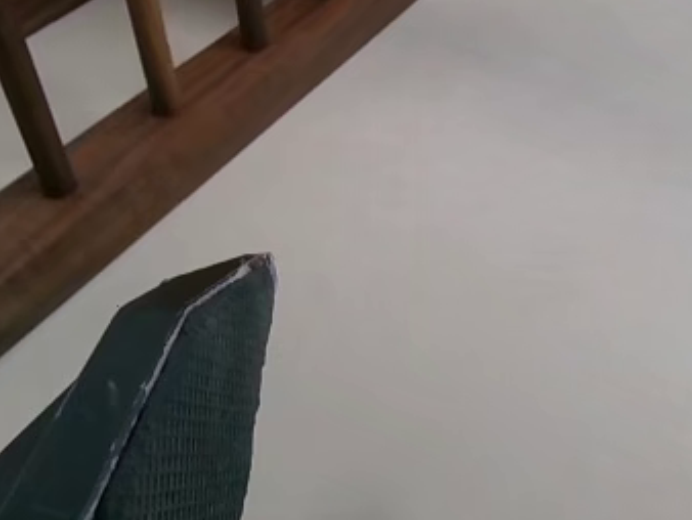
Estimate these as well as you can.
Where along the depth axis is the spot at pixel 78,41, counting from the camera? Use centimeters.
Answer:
approx. 27.8 cm
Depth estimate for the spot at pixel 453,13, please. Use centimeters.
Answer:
approx. 28.7 cm
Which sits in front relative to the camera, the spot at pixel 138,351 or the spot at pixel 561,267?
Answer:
the spot at pixel 138,351
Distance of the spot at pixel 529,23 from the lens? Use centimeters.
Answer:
approx. 28.2 cm
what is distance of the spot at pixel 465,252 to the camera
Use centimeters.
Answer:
approx. 20.7 cm
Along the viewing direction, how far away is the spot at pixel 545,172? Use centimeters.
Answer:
approx. 22.7 cm
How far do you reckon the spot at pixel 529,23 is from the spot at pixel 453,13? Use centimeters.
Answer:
approx. 2.8 cm
